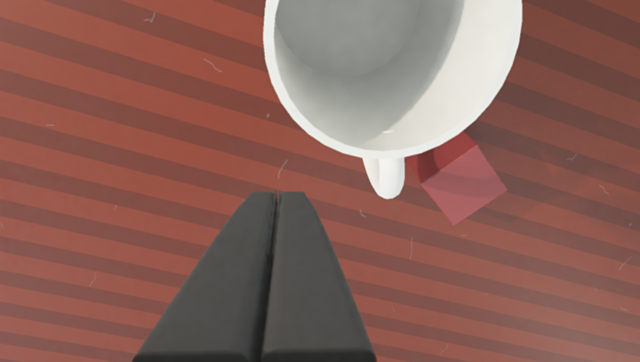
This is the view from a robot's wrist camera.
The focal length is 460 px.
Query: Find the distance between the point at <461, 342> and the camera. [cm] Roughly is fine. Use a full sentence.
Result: From the lens, the point at <461, 342> is about 35 cm away.
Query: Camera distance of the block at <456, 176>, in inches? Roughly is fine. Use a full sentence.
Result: The camera is separated from the block at <456, 176> by 10 in.
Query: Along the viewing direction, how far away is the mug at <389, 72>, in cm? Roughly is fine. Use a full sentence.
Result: The range from the camera to the mug at <389, 72> is 23 cm.
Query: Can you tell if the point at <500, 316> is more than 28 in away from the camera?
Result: No
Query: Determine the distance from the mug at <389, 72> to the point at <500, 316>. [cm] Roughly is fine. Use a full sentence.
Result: In the real scene, the mug at <389, 72> and the point at <500, 316> are separated by 22 cm, point to point.
